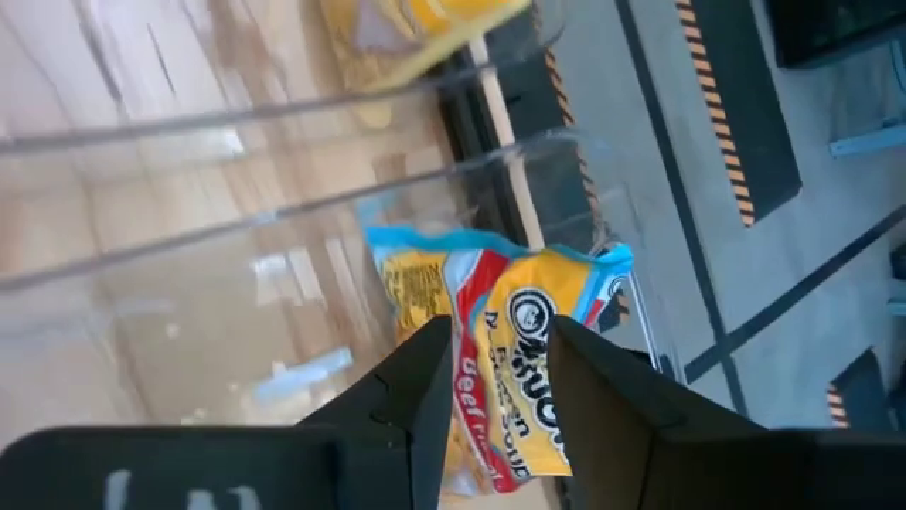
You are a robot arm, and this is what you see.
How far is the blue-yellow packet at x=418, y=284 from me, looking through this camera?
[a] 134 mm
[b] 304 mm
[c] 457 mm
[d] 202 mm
d
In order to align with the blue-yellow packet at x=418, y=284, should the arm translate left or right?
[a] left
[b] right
a
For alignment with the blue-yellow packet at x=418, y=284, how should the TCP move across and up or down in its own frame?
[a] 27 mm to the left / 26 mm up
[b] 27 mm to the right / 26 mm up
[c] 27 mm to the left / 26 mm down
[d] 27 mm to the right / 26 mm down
c
